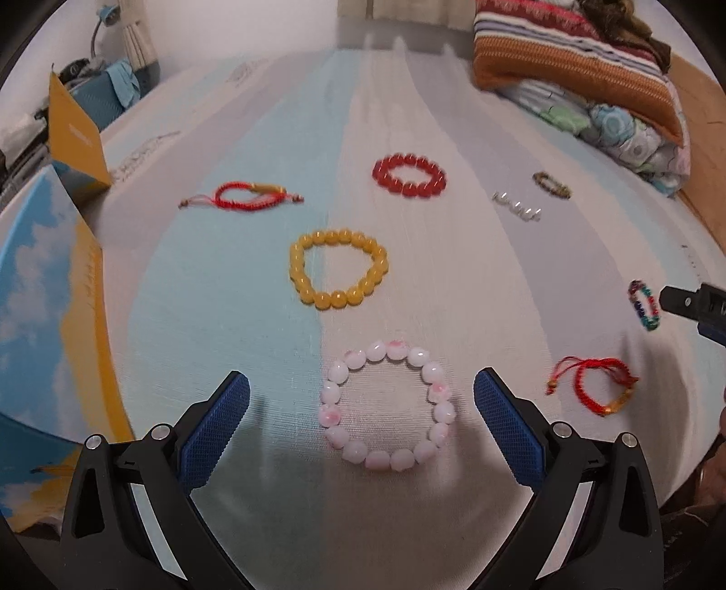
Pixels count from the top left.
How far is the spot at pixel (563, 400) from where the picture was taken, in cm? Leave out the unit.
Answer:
13.9
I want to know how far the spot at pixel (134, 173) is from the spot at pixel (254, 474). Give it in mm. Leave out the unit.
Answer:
453
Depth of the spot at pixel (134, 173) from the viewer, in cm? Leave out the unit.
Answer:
29.8
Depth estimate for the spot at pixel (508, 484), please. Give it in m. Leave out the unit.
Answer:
0.113
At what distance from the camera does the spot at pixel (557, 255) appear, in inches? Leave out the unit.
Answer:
8.2
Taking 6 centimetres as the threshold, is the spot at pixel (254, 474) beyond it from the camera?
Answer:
Yep.
